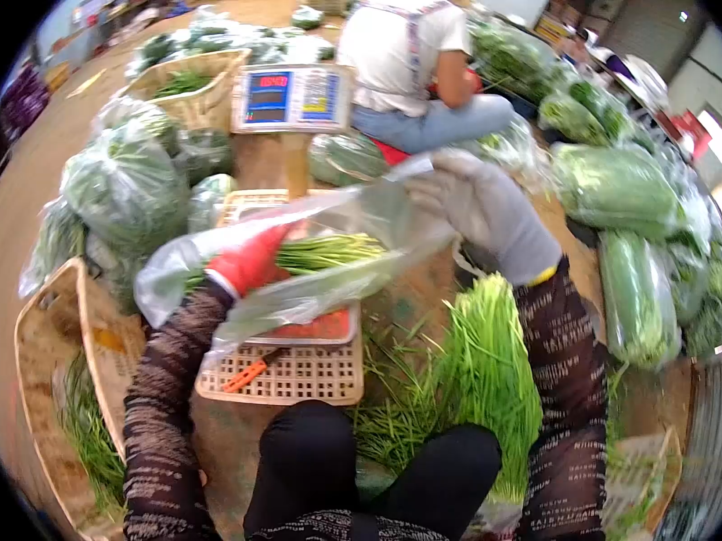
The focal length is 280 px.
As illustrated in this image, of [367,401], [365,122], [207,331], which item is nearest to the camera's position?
[207,331]

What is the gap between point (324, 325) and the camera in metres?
0.521

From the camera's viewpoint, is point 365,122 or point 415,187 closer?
point 415,187

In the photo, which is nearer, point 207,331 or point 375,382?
point 207,331

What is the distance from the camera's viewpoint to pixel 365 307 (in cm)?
81.7

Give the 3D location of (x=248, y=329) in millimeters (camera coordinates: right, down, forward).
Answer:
(-172, 88, 390)

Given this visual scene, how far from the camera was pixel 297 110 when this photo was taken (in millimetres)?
468

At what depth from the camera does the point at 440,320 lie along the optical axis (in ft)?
2.739

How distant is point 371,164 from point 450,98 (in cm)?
33.9

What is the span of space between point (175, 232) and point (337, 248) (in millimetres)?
445

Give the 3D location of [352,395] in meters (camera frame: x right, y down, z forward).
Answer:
(-0.022, 0.270, 0.555)

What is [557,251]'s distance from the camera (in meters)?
0.201

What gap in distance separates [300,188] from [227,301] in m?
0.434

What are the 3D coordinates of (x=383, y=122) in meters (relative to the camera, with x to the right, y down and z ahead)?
(0.063, -0.455, 0.762)

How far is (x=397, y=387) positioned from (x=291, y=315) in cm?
49.3

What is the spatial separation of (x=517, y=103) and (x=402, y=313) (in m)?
1.792

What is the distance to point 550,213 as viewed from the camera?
3.085 ft

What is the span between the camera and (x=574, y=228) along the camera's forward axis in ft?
3.297

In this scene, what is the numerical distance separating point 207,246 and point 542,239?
35.3 cm

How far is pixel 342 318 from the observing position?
53.4 cm

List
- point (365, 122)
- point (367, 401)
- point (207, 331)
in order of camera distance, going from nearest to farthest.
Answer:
point (207, 331)
point (367, 401)
point (365, 122)

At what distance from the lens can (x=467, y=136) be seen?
892 mm
